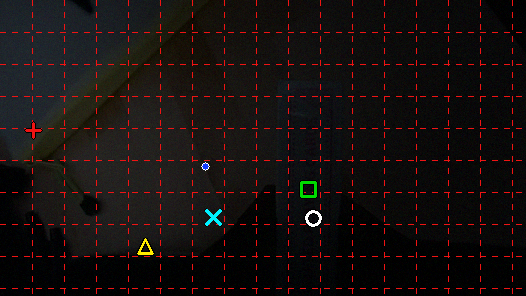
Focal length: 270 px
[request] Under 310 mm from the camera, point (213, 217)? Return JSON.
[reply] {"value": true}
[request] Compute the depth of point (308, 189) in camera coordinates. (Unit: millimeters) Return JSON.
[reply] {"value_mm": 76}
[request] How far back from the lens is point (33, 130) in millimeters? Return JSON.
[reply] {"value_mm": 240}
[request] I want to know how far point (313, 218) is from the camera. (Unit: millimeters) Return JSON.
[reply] {"value_mm": 76}
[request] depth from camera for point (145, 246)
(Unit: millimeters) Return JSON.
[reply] {"value_mm": 204}
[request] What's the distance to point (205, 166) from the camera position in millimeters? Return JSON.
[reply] {"value_mm": 198}
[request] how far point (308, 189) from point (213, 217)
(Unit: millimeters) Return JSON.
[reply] {"value_mm": 132}
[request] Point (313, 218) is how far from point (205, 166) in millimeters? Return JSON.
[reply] {"value_mm": 136}
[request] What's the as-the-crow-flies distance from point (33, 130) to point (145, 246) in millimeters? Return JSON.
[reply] {"value_mm": 154}
